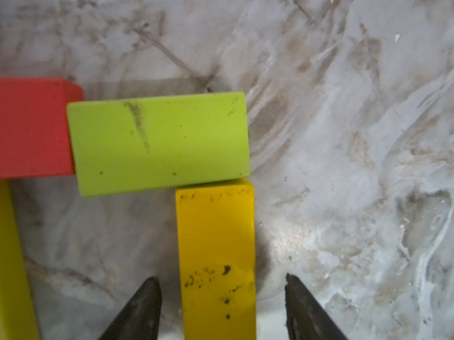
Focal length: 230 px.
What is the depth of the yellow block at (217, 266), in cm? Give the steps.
Physical size: about 2.9 cm
Opposite edges: (180, 267), (254, 266)
Apparent size = sqrt((254 - 180)^2 + (267 - 266)^2) = 74 px
Distance from the camera = focal length * physical size / apparent size = 230 * 2.9 / 74 = 9.0 cm
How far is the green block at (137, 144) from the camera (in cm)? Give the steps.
Physical size: about 6.0 cm
Opposite edges: (73, 149), (247, 138)
Apparent size = sqrt((247 - 73)^2 + (149 - 138)^2) = 174 px
Distance from the camera = focal length * physical size / apparent size = 230 * 6.0 / 174 = 7.9 cm
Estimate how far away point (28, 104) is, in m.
0.071
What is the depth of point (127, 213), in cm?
9.4
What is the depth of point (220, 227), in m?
0.085
